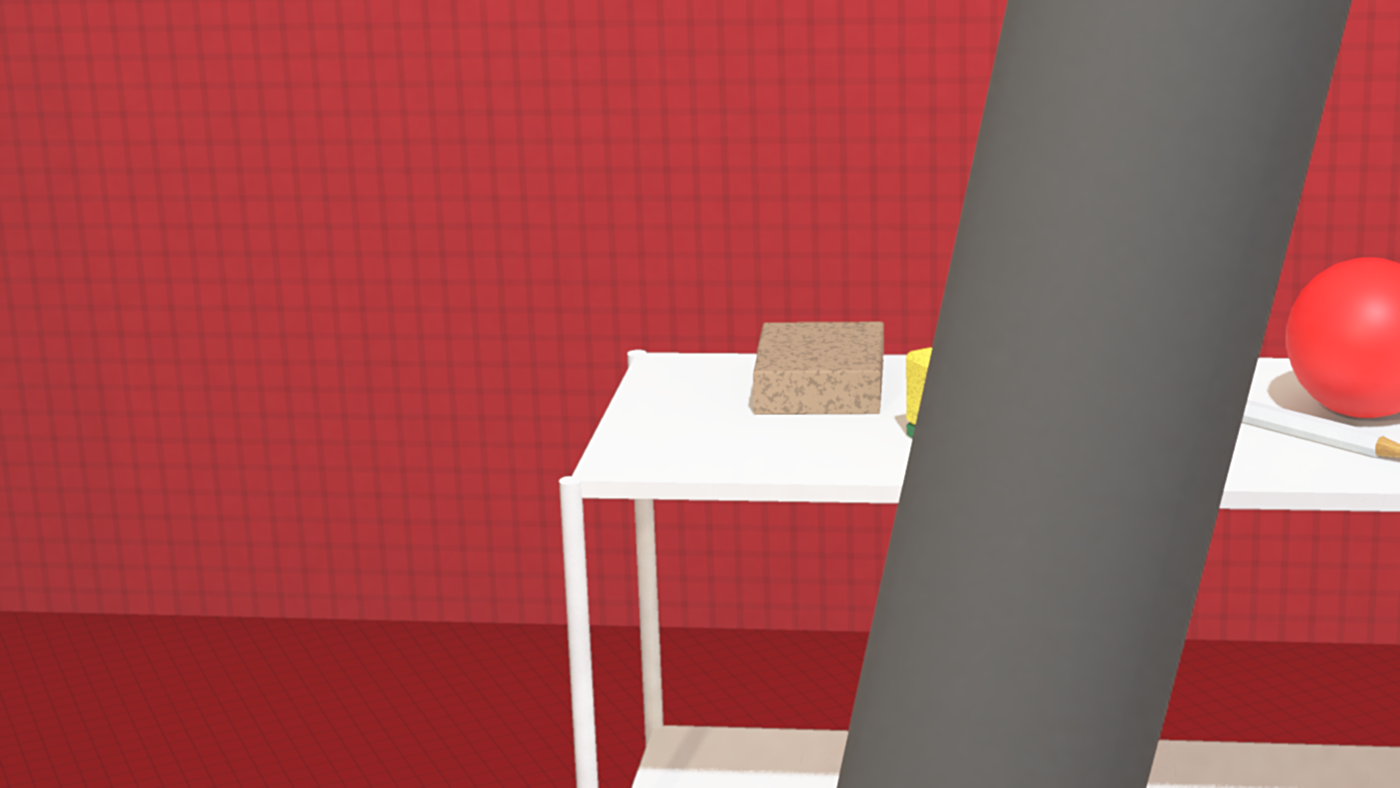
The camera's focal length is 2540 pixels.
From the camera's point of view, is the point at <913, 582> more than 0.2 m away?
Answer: Yes.
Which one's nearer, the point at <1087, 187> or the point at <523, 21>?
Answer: The point at <1087, 187>, it seems.
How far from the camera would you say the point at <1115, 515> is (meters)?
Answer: Depth: 0.35 m.
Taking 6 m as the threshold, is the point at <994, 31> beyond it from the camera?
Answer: No.
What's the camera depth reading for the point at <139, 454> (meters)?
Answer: 3.30 m.
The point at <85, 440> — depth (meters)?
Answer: About 3.30 m.
